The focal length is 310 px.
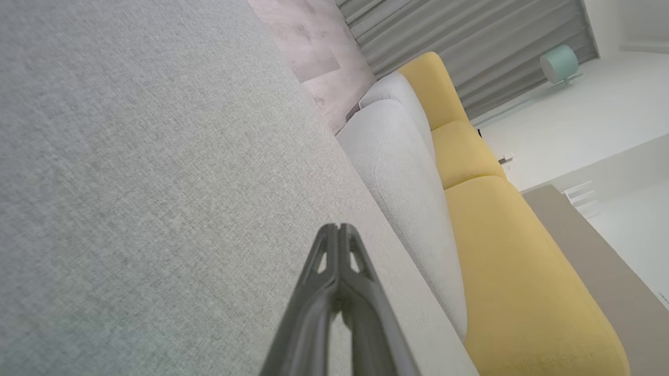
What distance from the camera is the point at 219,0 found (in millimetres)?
303

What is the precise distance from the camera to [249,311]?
16.2 cm

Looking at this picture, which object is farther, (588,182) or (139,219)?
(588,182)

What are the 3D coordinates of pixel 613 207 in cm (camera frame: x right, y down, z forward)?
(157.8, 10.9, 166.8)

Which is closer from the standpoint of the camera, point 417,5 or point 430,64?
point 430,64

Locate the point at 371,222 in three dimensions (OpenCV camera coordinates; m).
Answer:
(0.045, 0.043, 0.371)

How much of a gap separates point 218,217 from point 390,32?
3639 millimetres

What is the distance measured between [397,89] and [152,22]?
5.808 ft

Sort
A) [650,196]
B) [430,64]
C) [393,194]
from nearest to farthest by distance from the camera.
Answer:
1. [393,194]
2. [650,196]
3. [430,64]

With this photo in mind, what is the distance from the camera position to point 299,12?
1.938 m

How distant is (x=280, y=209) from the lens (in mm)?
221

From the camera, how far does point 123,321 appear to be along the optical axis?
0.115m

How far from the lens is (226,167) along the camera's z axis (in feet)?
0.638

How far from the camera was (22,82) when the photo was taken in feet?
0.397

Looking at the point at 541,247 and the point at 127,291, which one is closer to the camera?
the point at 127,291

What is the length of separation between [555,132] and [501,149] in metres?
0.371

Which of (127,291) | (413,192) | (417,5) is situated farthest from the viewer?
(417,5)

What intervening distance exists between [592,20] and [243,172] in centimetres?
398.8

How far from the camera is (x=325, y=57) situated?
1.995 meters

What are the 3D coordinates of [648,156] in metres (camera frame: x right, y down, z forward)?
(1.703, -0.176, 1.592)

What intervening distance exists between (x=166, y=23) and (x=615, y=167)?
2210 mm

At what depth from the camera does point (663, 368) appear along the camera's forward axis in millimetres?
745

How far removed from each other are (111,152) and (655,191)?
236.7 cm
